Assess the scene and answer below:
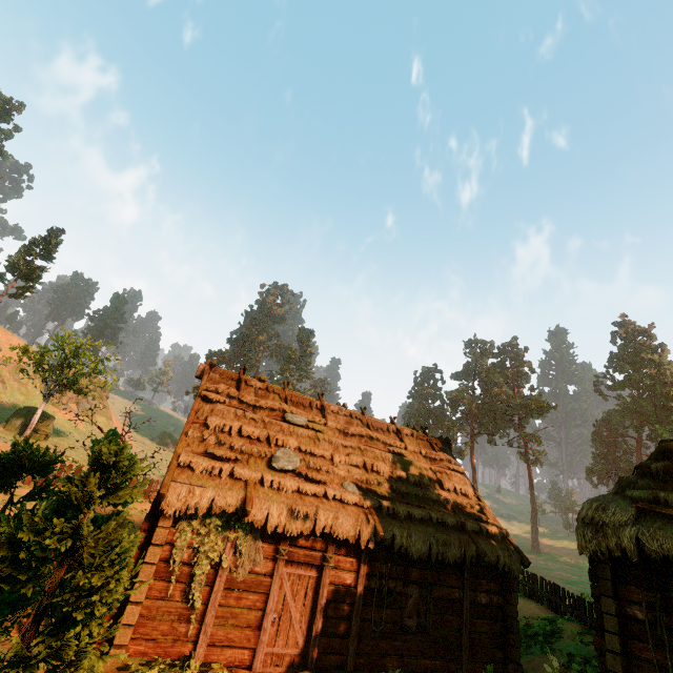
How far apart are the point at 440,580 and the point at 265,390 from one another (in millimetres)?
9046

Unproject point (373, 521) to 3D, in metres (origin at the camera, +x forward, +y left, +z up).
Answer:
(10.25, -1.14, -5.62)

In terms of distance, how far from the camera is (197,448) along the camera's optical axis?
9805mm

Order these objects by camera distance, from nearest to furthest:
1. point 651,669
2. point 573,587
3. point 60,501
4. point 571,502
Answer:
point 60,501 < point 651,669 < point 573,587 < point 571,502

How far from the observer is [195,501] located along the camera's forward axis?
842cm

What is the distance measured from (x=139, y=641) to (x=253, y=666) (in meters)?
2.72

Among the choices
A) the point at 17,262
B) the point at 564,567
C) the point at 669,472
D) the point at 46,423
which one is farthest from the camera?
the point at 17,262

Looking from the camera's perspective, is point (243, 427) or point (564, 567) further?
point (564, 567)

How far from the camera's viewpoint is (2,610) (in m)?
4.13

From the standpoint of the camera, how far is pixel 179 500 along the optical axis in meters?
8.28

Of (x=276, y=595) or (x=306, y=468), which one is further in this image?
(x=306, y=468)

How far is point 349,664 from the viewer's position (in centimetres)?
895

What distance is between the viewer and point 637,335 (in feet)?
213

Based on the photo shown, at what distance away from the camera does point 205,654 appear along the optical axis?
7.85 meters

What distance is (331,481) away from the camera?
36.7 feet

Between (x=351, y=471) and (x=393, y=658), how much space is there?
5.06 meters

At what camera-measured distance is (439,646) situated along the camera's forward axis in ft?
33.4

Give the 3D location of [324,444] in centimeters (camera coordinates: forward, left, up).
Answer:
(1262, 45, -404)

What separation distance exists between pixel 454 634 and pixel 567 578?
31.7 meters

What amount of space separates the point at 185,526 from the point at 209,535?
652 millimetres

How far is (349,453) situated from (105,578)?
9866 millimetres

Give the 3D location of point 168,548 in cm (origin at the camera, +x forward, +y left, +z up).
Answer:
(820, 409, -517)

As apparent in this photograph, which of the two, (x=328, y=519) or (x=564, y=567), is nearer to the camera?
(x=328, y=519)
